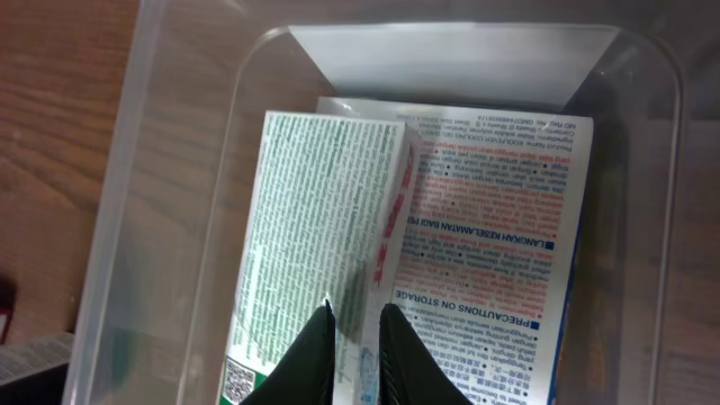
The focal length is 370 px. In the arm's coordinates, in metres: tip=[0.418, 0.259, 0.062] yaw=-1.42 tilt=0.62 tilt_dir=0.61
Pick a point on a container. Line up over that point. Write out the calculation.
Container: at (221, 66)
Spot straight below the gripper: (366, 326)
Offset right in the picture ~ -0.102 m
Offset up in the picture ~ 0.122 m
Picture right, in the arm's axes = (cos(yaw), sin(yaw)) = (cos(-1.42), sin(-1.42)) = (0.150, -0.989)
Picture up, in the arm's axes = (-sin(yaw), cos(yaw)) = (0.989, 0.150)
Move = offset right * picture right + offset up * picture up = -0.102 * (0.150, -0.989) + 0.122 * (0.989, 0.150) = (0.105, 0.119) m
New position = tip + move = (0.418, 0.259) + (0.105, 0.119) = (0.523, 0.378) m
Length of the move = sqrt(0.105**2 + 0.119**2) = 0.159 m
Already lined up (within 0.02 m)? 0.159 >= 0.02, so no
